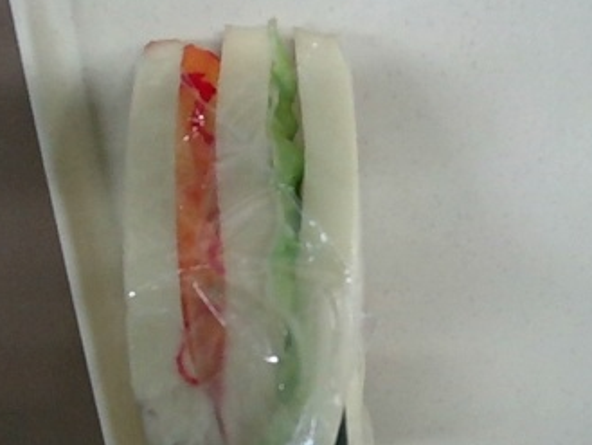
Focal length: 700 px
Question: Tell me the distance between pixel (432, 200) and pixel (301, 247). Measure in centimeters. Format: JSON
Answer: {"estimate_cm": 7.6}

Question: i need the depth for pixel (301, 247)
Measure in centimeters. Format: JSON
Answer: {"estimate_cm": 13.1}

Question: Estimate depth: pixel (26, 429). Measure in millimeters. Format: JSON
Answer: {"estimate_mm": 224}

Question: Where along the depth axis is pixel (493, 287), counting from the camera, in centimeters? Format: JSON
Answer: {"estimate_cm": 20.2}

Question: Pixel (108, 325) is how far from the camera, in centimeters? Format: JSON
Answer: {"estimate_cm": 20.8}

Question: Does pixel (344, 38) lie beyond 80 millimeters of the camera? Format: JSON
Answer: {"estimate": true}

